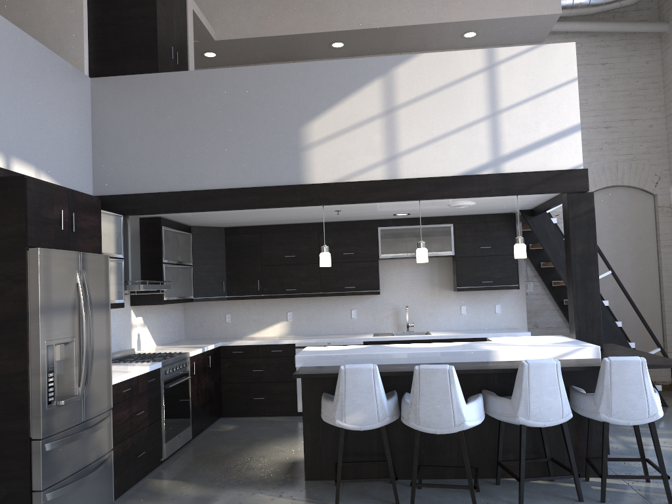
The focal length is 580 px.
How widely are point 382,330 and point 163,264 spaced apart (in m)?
2.84

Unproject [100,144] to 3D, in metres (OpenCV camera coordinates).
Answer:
(-2.16, -1.07, 5.34)

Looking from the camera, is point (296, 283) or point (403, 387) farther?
point (296, 283)

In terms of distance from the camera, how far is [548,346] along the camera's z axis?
4407mm

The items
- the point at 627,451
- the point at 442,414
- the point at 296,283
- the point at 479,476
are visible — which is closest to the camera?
the point at 442,414

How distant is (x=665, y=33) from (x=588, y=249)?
4314 millimetres

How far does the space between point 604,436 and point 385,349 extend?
1.67 meters

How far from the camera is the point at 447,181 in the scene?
5014 mm

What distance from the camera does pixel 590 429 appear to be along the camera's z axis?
4203 mm

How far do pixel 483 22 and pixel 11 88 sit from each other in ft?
17.3

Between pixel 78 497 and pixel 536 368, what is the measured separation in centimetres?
302

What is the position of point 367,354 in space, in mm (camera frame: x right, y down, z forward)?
(239, 714, 4468)

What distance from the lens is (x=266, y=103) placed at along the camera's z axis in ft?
17.1

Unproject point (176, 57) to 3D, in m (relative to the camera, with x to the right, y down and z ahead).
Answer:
(-1.61, -2.05, 5.86)

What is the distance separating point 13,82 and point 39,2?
5.49 feet

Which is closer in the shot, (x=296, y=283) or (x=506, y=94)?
(x=506, y=94)

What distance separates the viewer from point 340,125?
515 cm

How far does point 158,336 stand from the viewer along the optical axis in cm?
672

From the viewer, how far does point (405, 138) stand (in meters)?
5.09

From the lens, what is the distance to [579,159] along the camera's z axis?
495 cm

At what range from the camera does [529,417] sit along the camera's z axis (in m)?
3.81

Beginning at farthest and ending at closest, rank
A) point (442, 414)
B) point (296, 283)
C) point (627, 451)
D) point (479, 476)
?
point (296, 283) > point (627, 451) > point (479, 476) > point (442, 414)
